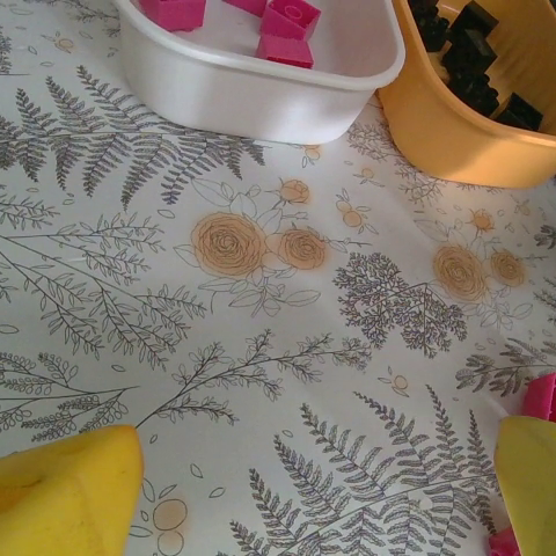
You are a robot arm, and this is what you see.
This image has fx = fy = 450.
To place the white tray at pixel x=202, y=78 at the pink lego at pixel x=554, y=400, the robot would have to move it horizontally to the right in the image.
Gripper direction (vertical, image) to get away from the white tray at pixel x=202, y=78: down.
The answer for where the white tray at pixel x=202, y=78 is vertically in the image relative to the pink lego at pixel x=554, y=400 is up.
